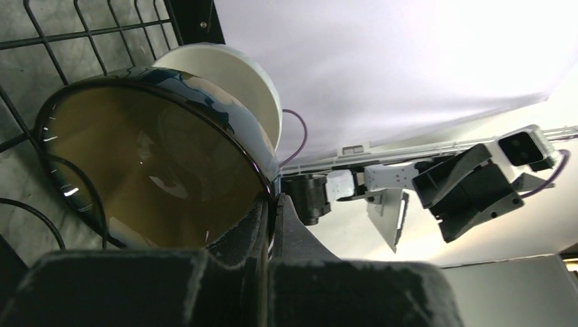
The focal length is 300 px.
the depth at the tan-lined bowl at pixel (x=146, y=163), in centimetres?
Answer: Approximately 17.4 cm.
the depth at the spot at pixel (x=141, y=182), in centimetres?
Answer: Approximately 17.7 cm.
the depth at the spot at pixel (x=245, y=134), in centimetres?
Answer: Approximately 12.4 cm.
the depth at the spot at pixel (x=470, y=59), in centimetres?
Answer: Approximately 70.9 cm.
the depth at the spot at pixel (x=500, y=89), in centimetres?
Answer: Approximately 81.5 cm.
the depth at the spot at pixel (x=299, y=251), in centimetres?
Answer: Approximately 7.8 cm.
